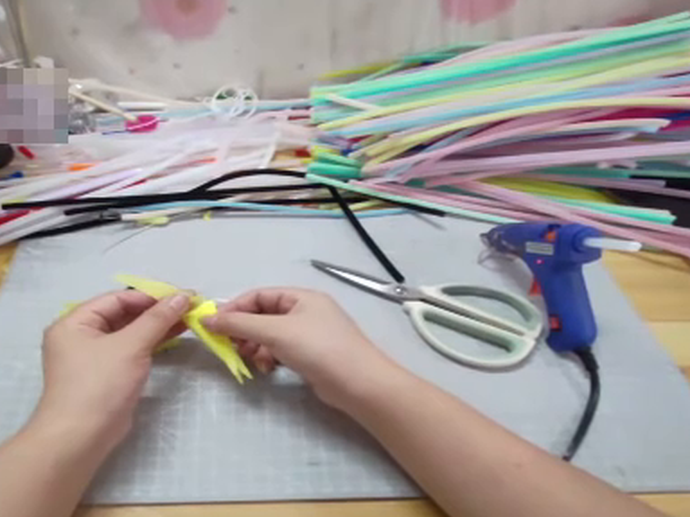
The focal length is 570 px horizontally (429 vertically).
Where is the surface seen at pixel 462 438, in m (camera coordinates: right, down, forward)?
(0.052, 0.112, 0.262)

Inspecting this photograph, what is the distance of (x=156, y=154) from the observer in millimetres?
500

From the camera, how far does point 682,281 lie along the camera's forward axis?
1.594 feet

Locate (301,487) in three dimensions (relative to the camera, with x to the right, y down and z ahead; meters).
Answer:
(-0.024, 0.163, 0.285)

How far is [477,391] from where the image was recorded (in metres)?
0.36

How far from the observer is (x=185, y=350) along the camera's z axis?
346mm

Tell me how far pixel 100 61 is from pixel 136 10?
0.07 metres

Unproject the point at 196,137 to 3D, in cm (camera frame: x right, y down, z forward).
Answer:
(-13.9, -14.3, 52.5)

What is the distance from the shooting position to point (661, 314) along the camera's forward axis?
456 millimetres

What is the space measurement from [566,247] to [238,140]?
1.032ft

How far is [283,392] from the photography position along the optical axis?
0.33m

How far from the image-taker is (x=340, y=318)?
1.019 ft

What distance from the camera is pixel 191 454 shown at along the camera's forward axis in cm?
29.0

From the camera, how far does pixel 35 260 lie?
0.39 m

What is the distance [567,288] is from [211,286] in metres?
0.23

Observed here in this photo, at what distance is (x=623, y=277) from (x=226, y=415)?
341 mm
